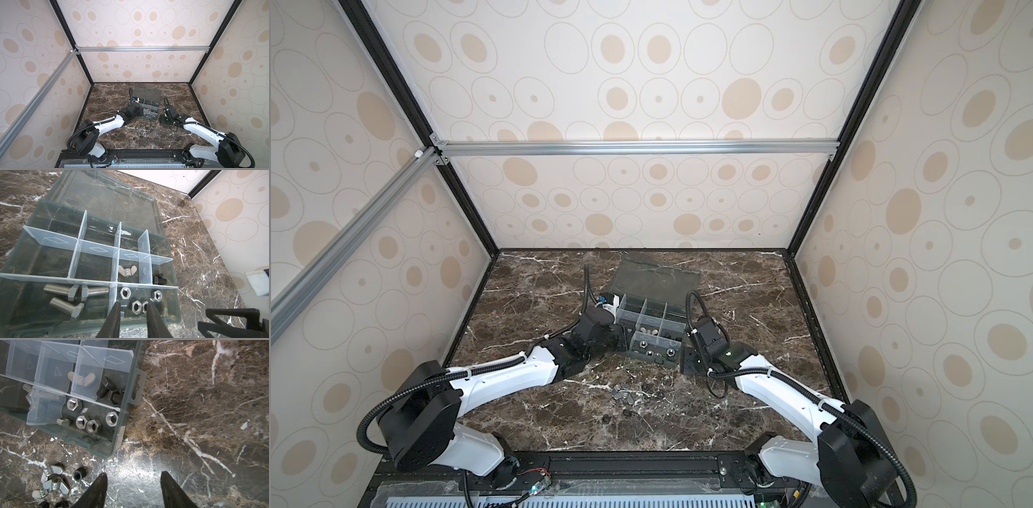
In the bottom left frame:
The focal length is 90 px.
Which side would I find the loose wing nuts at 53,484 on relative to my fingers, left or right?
Left.
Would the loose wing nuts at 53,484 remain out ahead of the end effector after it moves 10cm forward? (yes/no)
No.
